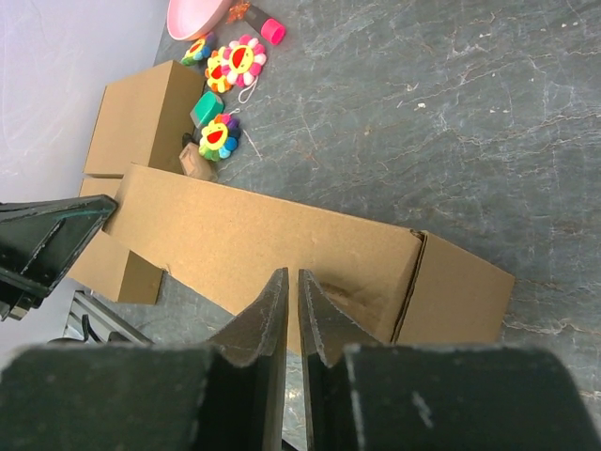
Relative to the camera, the box near column 254, row 245 sits at a depth of eighteen centimetres.
The camera sees pixel column 180, row 266 at a depth of twenty-one centimetres.
Of the two, pixel column 119, row 247 and pixel column 592, row 278, the farther is pixel column 119, row 247.
Along the camera's viewing axis, pixel column 67, row 328 is seventy-six centimetres out.
Seen from the camera, pixel column 151, row 107 lies at a depth of fifty-six centimetres.
The depth at pixel column 380, row 264 is fourteen centimetres.
The z-distance from the camera to pixel column 355, row 409 is three centimetres.
